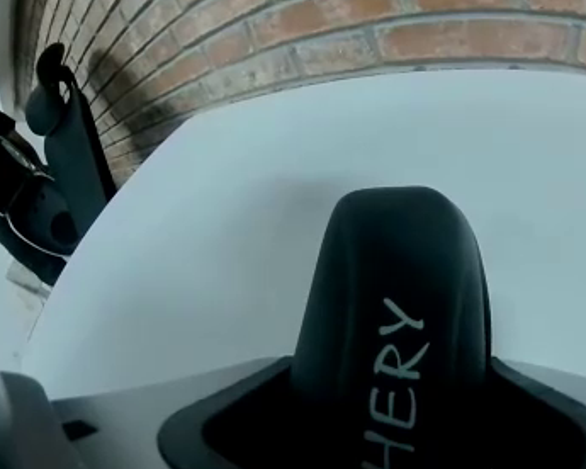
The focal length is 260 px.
Measured from the camera, the closer of point <476, 92> and point <318, 90> is point <476, 92>.
Measured from the camera, the closer of point <158, 220> and point <484, 85> is point <484, 85>.
Measured from the camera, the closer of point <354, 145> and point <301, 62> is point <354, 145>.
The distance from the camera to point <253, 201> is 26.2 centimetres.
A straight line from point <476, 92> to point <318, 90> would be 22.5 centimetres long.
The direct distance between point <354, 145> and point <301, 62> works out to 21.3 centimetres.
A string stretched from point <253, 201> to point <484, 85> would measure 27.6 centimetres.
